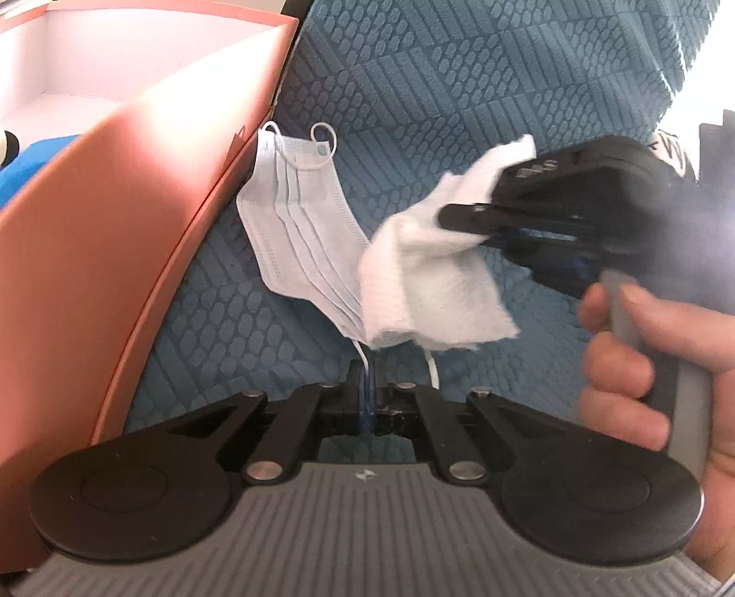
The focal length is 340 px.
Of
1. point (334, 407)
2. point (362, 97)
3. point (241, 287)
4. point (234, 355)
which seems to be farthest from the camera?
point (362, 97)

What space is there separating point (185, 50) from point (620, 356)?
1.176 ft

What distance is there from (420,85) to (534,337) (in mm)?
235

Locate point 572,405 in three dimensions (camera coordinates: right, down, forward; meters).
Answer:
(0.176, 0.099, 0.250)

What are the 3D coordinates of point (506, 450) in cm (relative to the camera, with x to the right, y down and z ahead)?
(3.0, 3.5, 6.7)

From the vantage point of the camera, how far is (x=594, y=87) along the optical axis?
226mm

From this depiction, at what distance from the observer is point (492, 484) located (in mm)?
55

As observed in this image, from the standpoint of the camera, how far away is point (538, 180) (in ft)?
0.404

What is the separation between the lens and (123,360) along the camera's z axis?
0.112m

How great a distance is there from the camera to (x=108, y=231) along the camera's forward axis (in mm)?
78

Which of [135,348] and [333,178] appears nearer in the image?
[135,348]

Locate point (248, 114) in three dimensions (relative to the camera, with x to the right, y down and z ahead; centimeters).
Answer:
(-7.8, -11.4, 19.4)

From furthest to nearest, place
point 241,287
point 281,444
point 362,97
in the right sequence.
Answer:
point 362,97 → point 241,287 → point 281,444

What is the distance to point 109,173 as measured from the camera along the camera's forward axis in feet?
0.220

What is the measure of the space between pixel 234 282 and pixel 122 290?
9.3 centimetres

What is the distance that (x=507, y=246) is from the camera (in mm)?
177

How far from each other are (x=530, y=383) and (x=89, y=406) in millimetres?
275

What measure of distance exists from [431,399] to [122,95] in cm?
37.4

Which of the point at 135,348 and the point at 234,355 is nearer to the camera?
the point at 135,348

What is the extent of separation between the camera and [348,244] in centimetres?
23.6

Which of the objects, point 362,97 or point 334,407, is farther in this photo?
point 362,97

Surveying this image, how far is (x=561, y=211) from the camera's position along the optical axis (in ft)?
0.414

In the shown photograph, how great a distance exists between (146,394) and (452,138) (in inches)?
11.62
